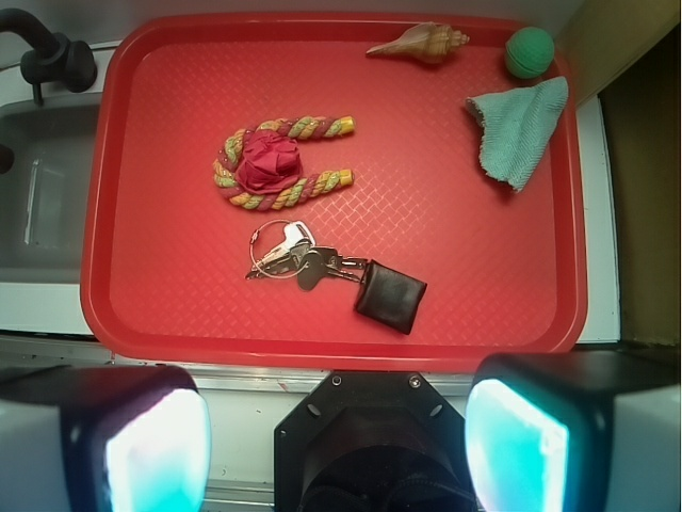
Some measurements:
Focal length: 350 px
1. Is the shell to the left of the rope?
No, the shell is to the right of the rope, near the top edge of the tray.
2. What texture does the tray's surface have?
It has a fine, raised woven-looking pattern.
3. depth of the blue cloth at pixel x=523, y=130
0.278 m
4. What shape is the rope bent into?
A U shape, open to the right
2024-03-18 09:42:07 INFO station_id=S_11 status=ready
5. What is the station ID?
S_11
